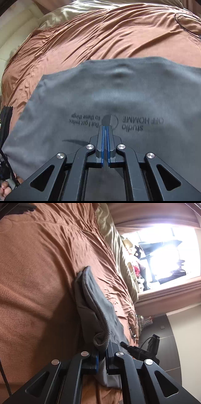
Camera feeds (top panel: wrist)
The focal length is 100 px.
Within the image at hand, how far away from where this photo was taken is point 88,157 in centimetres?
7.4

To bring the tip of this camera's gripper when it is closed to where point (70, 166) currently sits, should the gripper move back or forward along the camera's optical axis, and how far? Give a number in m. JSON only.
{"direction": "back", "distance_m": 0.062}

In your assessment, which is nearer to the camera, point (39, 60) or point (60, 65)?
point (60, 65)

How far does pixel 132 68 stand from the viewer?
17.0cm

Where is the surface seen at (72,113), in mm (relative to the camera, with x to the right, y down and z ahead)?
(-52, 24, 178)

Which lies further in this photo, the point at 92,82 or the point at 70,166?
the point at 92,82

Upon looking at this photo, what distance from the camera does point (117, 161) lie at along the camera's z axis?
0.228ft

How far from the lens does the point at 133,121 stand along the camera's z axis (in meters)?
0.13

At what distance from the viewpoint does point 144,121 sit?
4.90 inches

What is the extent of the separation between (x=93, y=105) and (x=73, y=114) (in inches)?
1.72

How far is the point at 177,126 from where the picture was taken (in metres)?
0.10

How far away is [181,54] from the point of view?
0.519 feet

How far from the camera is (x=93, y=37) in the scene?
316 millimetres

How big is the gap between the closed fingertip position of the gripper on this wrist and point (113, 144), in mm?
40

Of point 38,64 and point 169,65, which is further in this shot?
point 38,64

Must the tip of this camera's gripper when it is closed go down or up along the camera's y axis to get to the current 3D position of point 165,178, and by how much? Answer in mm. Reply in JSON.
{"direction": "down", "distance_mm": 20}

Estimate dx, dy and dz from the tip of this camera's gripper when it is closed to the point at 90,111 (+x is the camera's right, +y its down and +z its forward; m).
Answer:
(-0.024, -0.023, 0.037)

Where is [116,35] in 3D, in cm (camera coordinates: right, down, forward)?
(5.0, -20.9, 26.4)

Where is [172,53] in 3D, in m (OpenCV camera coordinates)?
(0.171, -0.116, 0.168)

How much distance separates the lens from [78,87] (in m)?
0.20

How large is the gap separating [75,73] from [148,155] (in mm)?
212

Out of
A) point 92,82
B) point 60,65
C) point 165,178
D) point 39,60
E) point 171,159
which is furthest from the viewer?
point 39,60

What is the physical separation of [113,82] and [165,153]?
0.14 meters

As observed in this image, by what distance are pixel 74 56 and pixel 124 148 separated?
0.31 m

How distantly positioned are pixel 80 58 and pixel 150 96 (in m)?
0.23

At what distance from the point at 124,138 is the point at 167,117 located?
0.07 meters

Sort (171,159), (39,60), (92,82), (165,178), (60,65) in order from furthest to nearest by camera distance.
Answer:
(39,60) → (60,65) → (92,82) → (171,159) → (165,178)
